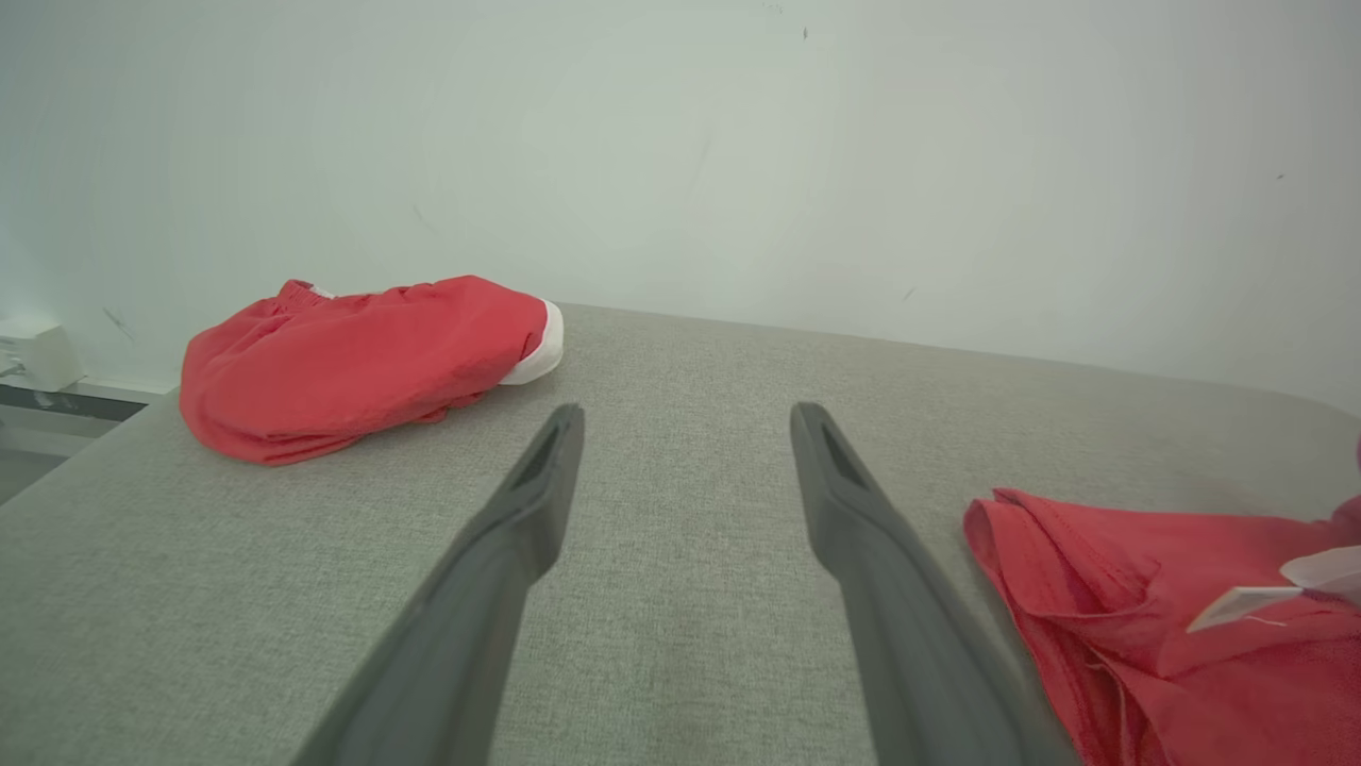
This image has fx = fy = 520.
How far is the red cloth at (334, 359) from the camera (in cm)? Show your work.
Real span ≈ 19.4 cm
Endpoints: (180, 405), (539, 299)
Span in the image = sqrt((539 - 180)^2 + (405 - 299)^2) = 374 px
Depth = focal length * real span / span in the image = 520 * 19.4 / 374 = 27.0 cm
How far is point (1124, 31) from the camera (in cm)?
48.7
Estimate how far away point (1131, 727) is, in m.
0.170
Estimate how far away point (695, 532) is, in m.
0.239
